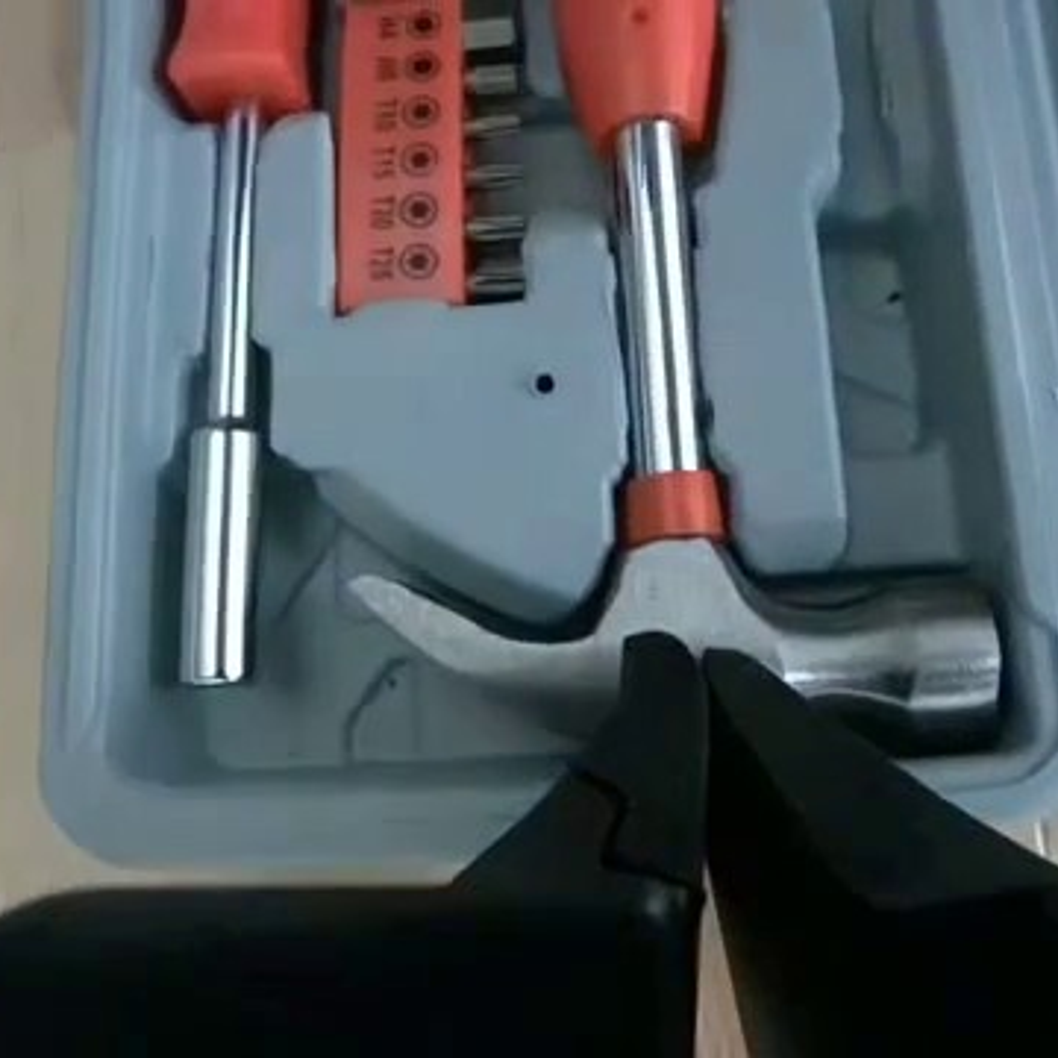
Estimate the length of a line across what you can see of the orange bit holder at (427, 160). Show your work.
Actual size ≈ 1.7 cm
Opposite edges: (336, 157), (465, 157)
Size in the image = 465 - 336 = 129 px
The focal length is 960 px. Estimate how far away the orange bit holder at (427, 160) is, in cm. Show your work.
Depth = focal length · actual size / size in the image = 960 · 1.7 / 129 = 12.7 cm
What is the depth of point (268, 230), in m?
0.118
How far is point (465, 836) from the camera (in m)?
0.099
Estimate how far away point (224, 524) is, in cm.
11.0
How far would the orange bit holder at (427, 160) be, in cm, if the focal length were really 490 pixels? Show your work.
Depth = focal length · actual size / size in the image = 490 · 1.7 / 129 = 6.5 cm
